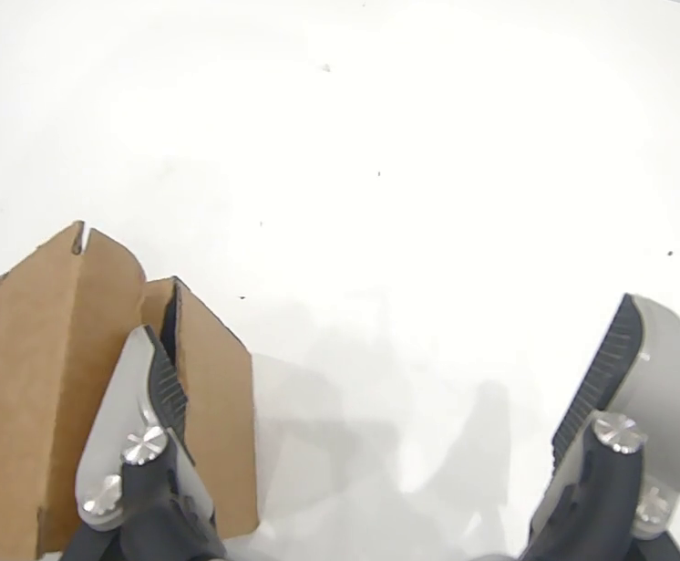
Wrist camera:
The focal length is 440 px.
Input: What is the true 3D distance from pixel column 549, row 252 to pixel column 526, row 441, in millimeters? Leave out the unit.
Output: 106
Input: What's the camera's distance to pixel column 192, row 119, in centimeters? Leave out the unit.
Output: 30.6
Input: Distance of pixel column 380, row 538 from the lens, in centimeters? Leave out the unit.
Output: 17.8
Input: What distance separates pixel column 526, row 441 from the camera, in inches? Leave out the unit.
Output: 7.6
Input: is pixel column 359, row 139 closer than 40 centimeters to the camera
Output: Yes
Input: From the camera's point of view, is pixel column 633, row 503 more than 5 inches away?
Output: No
